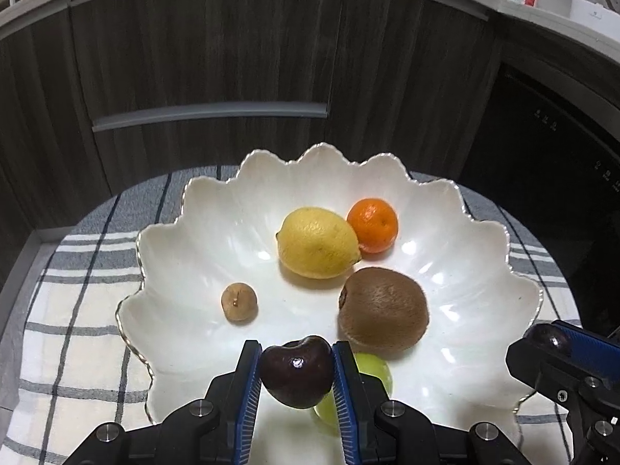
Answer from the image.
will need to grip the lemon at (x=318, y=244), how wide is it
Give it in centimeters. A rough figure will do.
Roughly 6 centimeters.
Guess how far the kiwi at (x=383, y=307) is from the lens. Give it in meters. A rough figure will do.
Its depth is about 0.19 meters.
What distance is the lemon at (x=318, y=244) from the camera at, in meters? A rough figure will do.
0.22 meters.
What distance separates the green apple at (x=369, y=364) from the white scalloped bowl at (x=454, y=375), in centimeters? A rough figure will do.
Estimated: 9 centimeters.
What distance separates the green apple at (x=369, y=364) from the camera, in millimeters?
I'd say 163 millimeters.
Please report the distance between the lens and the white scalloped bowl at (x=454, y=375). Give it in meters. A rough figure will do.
The depth is 0.20 meters.
